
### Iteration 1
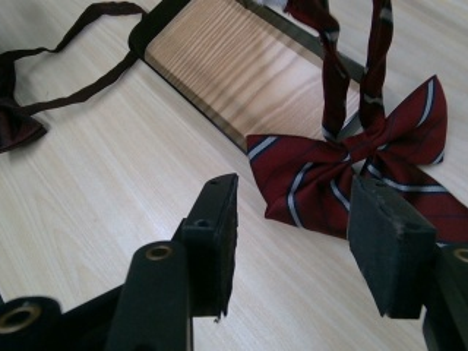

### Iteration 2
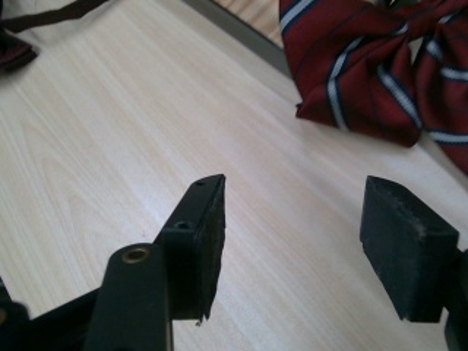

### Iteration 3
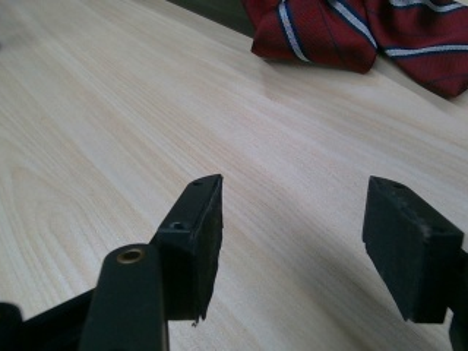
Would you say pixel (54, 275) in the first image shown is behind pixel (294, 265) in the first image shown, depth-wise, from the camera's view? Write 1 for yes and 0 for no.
1
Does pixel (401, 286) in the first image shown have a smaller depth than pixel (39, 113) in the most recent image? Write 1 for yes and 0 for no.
1
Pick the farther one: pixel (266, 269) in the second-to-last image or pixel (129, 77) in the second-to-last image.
Pixel (129, 77) in the second-to-last image
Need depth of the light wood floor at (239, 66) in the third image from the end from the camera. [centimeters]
Approximately 25.9 cm
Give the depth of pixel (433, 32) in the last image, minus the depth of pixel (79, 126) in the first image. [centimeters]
-15.1 cm
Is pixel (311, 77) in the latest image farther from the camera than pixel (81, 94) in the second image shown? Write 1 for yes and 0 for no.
0
